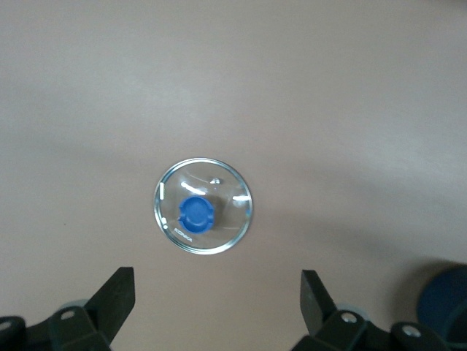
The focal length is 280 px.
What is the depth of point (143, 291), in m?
0.536
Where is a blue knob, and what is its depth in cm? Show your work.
Pixel: (197, 210)
Opposite edges: (195, 233), (197, 196)
Span in the image = √((197 − 195)² + (233 − 196)²) = 37 px
Physical span ≈ 6.1 cm
Depth = focal length × physical span ÷ span in the image = 280 × 6.1 ÷ 37 = 46.2 cm
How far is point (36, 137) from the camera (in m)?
0.506
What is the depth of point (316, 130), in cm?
46.5
